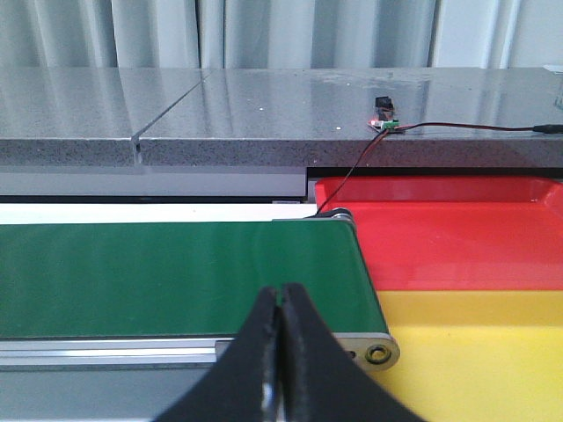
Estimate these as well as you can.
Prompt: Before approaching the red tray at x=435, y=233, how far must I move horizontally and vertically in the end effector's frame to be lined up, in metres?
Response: The sideways and vertical offset from the gripper's axis to the red tray at x=435, y=233 is 0.181 metres right and 0.148 metres down.

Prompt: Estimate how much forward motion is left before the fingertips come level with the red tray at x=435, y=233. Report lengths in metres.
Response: 0.376 metres or so.

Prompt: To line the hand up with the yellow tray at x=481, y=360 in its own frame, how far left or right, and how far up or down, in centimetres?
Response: The gripper should go 15.2 centimetres right and 16.2 centimetres down.

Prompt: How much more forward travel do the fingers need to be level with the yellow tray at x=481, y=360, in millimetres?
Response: Around 175 millimetres forward.

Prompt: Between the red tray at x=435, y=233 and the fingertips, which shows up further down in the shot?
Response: The fingertips are further down in the shot.

